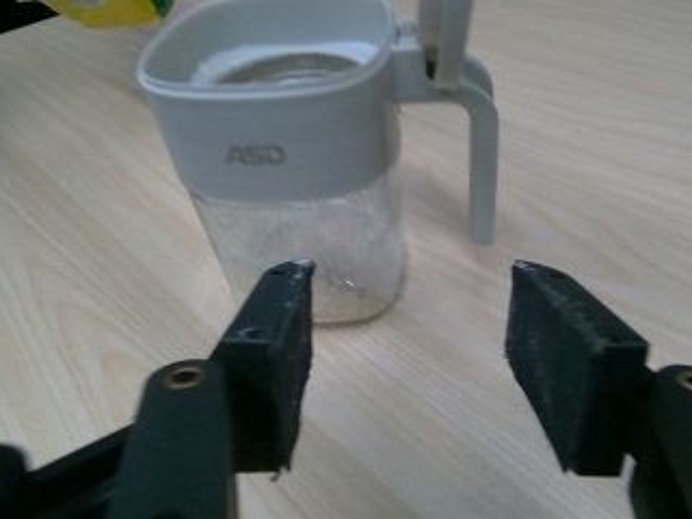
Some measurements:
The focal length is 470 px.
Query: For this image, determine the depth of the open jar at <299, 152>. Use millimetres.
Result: 131
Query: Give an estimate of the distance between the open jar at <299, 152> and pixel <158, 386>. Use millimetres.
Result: 81
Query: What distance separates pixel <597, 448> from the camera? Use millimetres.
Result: 71
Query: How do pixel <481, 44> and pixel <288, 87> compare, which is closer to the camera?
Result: pixel <288, 87>
